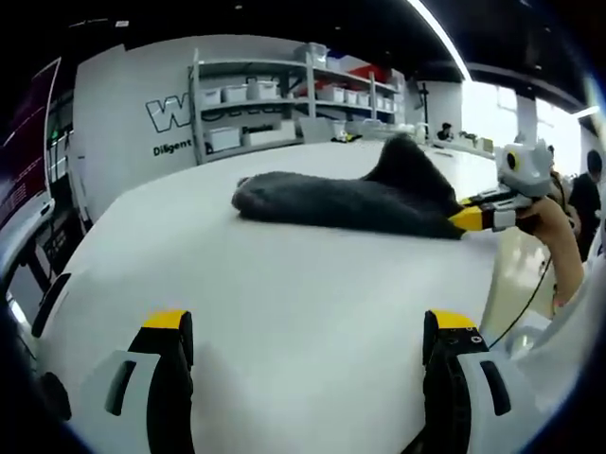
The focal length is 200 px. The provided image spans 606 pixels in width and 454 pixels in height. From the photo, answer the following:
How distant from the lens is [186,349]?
7.4cm

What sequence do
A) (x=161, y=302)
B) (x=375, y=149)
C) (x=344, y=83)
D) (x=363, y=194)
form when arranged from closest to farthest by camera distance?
(x=161, y=302) < (x=363, y=194) < (x=375, y=149) < (x=344, y=83)

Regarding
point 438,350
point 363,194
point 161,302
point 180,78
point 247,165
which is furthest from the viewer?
point 180,78

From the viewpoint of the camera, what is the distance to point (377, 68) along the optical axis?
381.1 centimetres

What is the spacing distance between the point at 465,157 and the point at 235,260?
1412 mm

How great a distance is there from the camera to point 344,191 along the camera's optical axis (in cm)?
25.0

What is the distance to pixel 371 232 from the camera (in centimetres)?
23.8

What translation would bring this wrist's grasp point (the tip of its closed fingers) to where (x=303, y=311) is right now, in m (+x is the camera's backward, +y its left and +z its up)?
(-0.018, 0.001, -0.014)

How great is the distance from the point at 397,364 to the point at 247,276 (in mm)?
147

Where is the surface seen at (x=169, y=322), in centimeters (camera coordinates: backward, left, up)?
(-7.8, 7.3, -5.0)

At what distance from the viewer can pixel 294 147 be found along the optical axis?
3.854 ft

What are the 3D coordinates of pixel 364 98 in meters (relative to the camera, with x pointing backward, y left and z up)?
(-3.092, -1.052, 2.390)

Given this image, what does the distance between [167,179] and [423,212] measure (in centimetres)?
98.7

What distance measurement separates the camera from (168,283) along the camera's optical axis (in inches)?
6.67

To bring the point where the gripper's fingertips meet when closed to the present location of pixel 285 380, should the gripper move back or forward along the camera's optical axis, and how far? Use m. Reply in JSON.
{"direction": "back", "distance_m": 0.031}

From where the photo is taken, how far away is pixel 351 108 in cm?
354.2

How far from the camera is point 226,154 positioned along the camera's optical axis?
6.827ft

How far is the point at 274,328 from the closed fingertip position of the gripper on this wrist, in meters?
0.031

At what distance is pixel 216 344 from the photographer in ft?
0.374

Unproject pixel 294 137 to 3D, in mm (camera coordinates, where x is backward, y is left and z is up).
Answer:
(-2631, 192, 1257)

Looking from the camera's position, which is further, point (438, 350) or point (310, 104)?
point (310, 104)

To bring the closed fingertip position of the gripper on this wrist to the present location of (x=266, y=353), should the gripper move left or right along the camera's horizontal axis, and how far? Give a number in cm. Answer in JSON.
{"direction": "left", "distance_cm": 2.4}

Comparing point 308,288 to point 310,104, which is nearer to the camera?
point 308,288

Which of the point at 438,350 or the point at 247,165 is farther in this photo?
the point at 247,165

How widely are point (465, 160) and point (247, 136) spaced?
2.335 metres

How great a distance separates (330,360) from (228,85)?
307.5 cm

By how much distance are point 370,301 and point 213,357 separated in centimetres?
12.5
